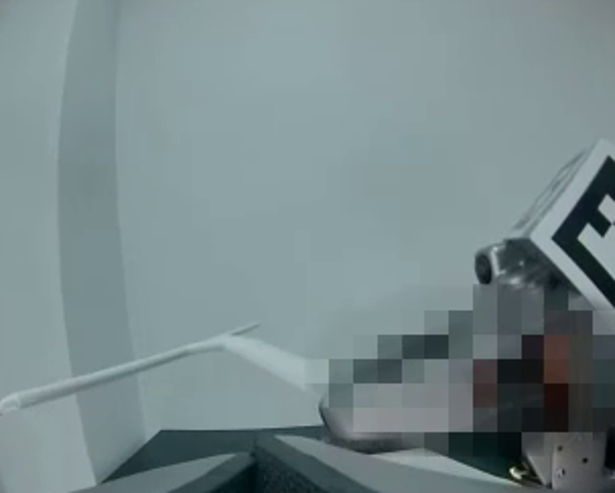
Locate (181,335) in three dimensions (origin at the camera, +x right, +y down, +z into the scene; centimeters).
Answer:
(-27.0, 19.1, 60.2)

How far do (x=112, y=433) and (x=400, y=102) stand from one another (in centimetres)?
94.3

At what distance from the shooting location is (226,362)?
593 mm

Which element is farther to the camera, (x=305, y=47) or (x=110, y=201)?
(x=305, y=47)

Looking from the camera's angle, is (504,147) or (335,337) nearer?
(335,337)

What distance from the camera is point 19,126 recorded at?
1.555 feet

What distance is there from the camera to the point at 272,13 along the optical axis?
73.4 cm

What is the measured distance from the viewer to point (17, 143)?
468 millimetres

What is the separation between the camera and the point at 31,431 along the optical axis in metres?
0.37

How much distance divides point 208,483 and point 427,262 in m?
0.62

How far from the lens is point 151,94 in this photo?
0.70 m

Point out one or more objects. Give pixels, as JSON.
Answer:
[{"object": "squeegee blade", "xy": [124, 368]}]

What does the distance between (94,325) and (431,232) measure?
2.326 feet

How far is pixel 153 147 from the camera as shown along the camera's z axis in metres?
0.67

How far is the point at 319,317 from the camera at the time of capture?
2.001ft

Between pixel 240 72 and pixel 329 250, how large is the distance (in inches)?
19.14

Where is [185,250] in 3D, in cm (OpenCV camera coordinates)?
(-26.3, 0.4, 63.2)
